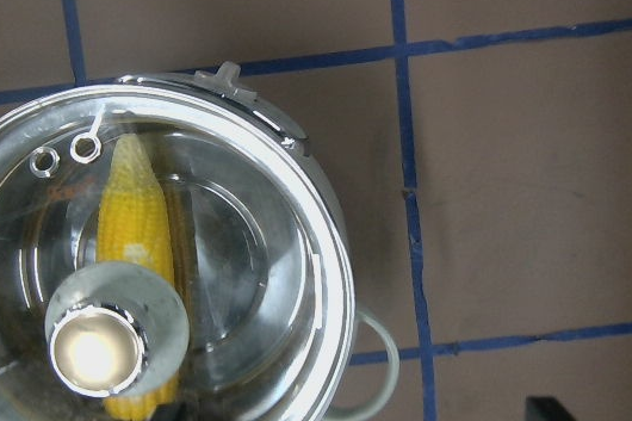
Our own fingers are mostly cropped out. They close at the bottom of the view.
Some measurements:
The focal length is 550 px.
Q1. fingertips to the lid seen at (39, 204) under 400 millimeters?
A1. yes

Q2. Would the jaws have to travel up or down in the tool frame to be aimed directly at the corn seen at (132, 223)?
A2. up

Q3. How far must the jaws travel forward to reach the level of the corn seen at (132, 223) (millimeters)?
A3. 187 millimeters

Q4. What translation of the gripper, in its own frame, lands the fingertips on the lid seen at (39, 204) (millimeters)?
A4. left 190 millimeters, then up 44 millimeters, then forward 206 millimeters

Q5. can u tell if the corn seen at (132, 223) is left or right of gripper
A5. left

